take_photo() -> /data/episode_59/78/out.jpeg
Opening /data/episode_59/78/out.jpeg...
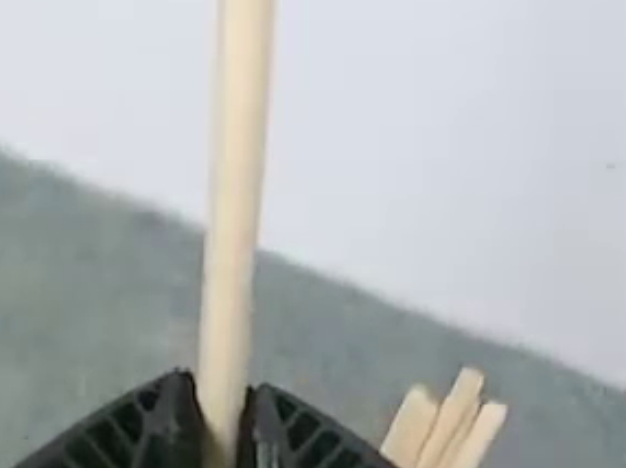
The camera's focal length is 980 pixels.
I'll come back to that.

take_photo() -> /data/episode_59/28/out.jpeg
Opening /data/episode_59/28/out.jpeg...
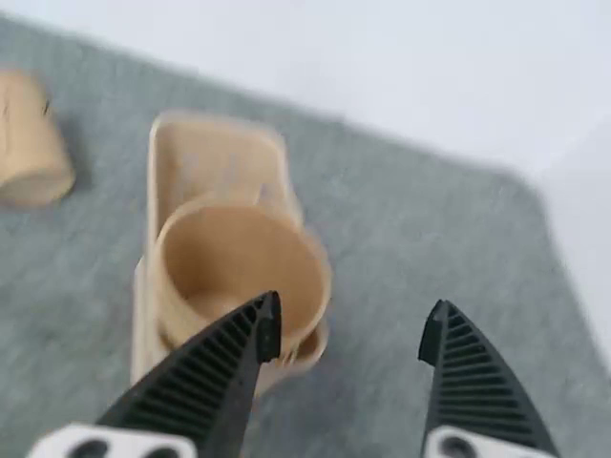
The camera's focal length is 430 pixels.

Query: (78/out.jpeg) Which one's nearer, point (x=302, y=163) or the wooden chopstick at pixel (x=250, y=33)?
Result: The wooden chopstick at pixel (x=250, y=33)
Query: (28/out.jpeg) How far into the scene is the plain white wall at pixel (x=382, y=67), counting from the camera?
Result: Approx. 513 millimeters
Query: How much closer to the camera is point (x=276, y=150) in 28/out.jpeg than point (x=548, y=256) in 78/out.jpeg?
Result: 231 millimeters
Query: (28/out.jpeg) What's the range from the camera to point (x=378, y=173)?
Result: Approx. 508 millimeters
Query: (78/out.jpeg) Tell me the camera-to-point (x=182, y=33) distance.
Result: Approx. 466 millimeters
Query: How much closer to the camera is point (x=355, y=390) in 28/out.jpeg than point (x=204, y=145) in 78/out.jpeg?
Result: 158 millimeters
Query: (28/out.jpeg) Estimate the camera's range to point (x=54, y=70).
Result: Approx. 431 millimeters
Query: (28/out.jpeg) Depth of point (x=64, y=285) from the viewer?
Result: Approx. 317 millimeters
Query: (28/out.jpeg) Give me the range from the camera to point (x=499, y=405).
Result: Approx. 84 millimeters
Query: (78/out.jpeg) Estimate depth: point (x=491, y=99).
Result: Approx. 447 millimeters
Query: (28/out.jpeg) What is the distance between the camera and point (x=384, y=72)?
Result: Approx. 519 millimeters
